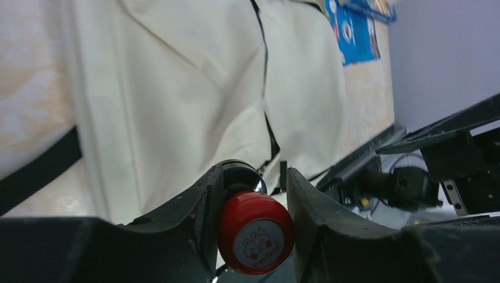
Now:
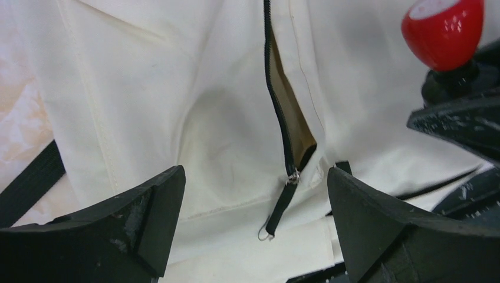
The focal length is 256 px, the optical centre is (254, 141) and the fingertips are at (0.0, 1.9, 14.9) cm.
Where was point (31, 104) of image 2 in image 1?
[39, 93]
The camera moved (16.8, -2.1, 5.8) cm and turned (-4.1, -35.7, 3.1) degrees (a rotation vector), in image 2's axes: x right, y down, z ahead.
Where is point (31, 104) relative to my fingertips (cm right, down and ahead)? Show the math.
Match in image 1: (39, 93)
Lens distortion: small
With the camera's turn undone = (39, 93) rotated by (4.1, 35.7, -3.1) degrees = (231, 92)
Shift in x = 231 - 31 = 200 px
Pixels from centre = 231 - 254 = -23 px
Depth = (focal length * move right - pixels from centre * move ahead) / shift = (256 * 16.8 - (-23) * 5.8) / 200 = (4300.8 - (-133.4)) / 200 = 4434.2 / 200 = 22.2 cm
Right of the camera ≈ -19.7 cm
Down from the camera ≈ -3.2 cm
From the fingertips = (right, down, depth) - fingertips = (-19.7, -3.2, 22.2) - (0.0, 1.9, 14.9) = (-19.7, -5.1, 7.3) cm
Is that point where the fingertips would close? no
